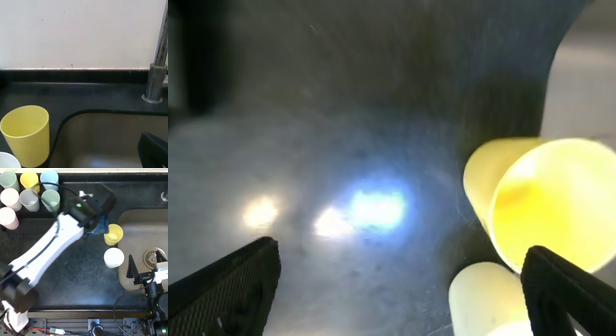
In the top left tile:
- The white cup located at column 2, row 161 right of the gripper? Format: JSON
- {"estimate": false}
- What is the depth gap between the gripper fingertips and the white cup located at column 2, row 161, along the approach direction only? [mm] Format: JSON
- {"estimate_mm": 46}
